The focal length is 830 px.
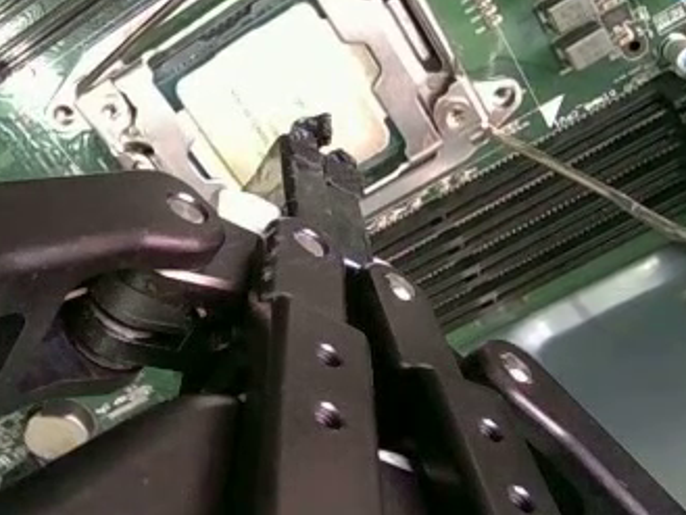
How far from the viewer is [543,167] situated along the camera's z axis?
0.703ft

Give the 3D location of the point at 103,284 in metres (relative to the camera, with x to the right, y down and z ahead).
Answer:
(-0.033, 0.004, 0.110)

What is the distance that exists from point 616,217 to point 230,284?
0.141 meters

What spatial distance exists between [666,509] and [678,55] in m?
0.128

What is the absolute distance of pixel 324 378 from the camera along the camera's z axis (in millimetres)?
93

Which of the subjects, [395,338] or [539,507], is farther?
[395,338]

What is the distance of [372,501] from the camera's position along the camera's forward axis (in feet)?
0.258

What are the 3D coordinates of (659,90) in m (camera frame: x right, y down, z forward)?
(0.075, -0.040, 0.206)

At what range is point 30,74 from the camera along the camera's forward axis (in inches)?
7.61

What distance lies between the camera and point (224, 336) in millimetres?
118

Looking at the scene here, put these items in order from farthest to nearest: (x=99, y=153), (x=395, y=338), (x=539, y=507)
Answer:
(x=99, y=153)
(x=395, y=338)
(x=539, y=507)

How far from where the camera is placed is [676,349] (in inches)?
8.48

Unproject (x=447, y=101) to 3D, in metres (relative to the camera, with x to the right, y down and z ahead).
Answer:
(0.025, -0.038, 0.203)

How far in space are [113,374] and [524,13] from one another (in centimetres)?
13.4

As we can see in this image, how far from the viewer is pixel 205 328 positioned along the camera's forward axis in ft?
0.387

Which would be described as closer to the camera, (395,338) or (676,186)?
(395,338)

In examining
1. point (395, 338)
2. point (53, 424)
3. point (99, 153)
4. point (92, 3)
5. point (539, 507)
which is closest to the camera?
point (539, 507)

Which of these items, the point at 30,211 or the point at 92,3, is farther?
the point at 92,3

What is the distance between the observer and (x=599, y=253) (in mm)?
233

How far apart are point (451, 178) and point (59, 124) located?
0.335 feet

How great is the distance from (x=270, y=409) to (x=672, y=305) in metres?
0.172

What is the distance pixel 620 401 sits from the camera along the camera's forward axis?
0.694 ft

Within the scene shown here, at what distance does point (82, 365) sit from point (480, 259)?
13.8 cm
